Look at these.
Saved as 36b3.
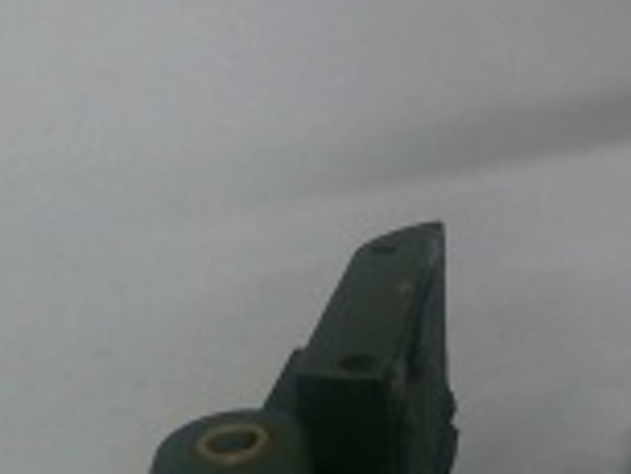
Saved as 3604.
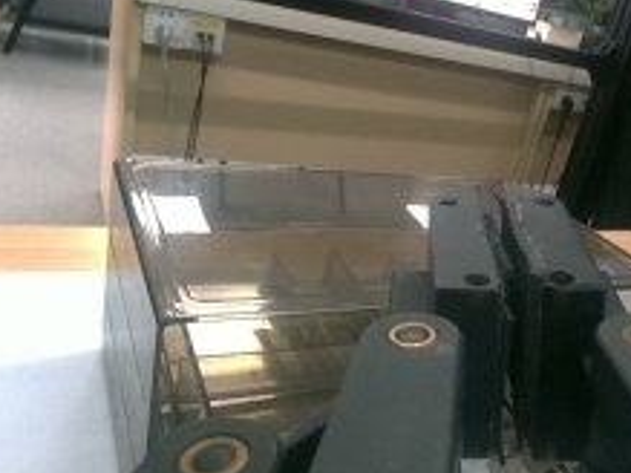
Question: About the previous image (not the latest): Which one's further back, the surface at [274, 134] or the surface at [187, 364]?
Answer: surface at [274, 134]

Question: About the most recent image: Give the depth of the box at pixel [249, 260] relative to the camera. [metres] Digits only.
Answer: 0.233

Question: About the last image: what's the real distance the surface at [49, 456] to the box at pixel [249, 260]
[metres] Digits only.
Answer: 0.120

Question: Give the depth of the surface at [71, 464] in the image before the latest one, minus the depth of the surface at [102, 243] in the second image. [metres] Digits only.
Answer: -0.343

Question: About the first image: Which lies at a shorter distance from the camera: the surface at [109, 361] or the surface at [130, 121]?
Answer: surface at [109, 361]

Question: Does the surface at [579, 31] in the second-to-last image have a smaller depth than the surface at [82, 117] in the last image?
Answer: yes

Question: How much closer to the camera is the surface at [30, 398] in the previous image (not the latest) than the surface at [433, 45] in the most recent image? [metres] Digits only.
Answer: 1.409

